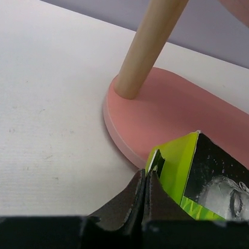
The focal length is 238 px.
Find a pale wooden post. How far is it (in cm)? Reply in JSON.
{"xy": [146, 49], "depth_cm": 22.6}
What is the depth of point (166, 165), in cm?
16.6
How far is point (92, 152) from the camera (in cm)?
25.3
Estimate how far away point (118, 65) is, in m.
0.353
